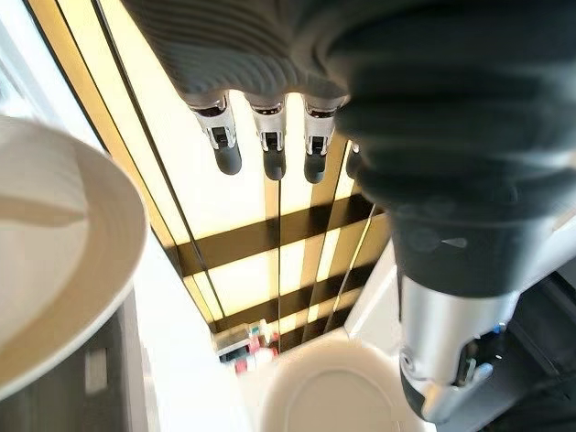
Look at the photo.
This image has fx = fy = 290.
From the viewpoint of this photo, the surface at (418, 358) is 4.6 inches away.
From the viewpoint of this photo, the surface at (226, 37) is 2.7 inches away.
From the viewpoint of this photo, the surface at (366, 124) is 2.4 inches away.
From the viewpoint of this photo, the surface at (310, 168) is 7.3 inches away.
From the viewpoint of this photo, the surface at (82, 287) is 6.8 inches away.
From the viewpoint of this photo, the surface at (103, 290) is 6.4 inches away.
